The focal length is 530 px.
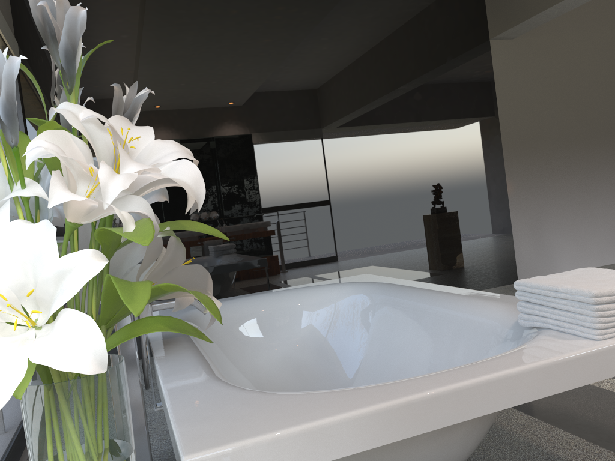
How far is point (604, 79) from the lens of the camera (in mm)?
5471

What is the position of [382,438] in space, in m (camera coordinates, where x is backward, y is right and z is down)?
(-1.10, 0.15, 0.44)

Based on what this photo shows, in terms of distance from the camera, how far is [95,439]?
0.71 metres

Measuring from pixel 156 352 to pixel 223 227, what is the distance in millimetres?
2333

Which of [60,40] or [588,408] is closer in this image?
[60,40]

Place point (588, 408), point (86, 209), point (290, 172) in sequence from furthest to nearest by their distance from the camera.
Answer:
point (290, 172)
point (588, 408)
point (86, 209)

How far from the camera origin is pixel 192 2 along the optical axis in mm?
4090

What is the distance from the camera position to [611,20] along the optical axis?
552 cm

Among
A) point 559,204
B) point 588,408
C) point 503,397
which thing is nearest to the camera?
point 503,397

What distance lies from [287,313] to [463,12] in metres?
3.55

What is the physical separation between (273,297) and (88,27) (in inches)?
97.5

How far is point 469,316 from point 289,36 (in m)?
3.10

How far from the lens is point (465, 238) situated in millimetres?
4874

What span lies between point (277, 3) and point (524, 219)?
9.87 ft

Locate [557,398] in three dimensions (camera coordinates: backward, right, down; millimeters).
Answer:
(-2260, 1059, 737)

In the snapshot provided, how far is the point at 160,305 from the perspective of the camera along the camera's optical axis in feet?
6.28

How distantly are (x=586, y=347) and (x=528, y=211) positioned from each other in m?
4.11

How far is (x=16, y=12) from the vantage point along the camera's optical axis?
12.1 ft

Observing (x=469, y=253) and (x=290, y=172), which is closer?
(x=290, y=172)

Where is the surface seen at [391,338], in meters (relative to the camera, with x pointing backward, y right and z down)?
(-2.49, 0.39, 0.53)

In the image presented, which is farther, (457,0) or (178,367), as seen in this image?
(457,0)

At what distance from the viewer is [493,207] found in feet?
16.4

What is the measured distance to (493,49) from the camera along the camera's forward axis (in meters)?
5.02
